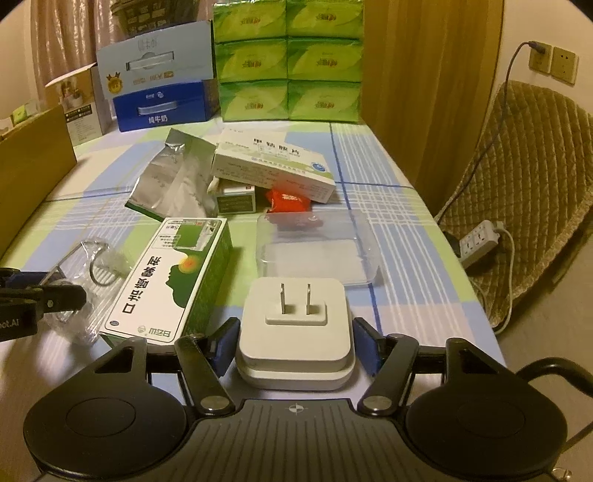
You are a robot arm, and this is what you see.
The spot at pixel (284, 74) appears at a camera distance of forty-two centimetres.
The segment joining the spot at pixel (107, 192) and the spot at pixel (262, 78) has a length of thirty-three centimetres.
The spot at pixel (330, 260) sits twenty-two centimetres from the camera.
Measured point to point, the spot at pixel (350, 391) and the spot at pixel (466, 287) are fourteen centimetres apart.
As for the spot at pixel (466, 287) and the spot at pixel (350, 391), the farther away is the spot at pixel (466, 287).
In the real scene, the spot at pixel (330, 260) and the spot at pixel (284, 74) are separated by thirty-eight centimetres, point to point.
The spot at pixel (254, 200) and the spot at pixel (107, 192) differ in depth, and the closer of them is the spot at pixel (254, 200).
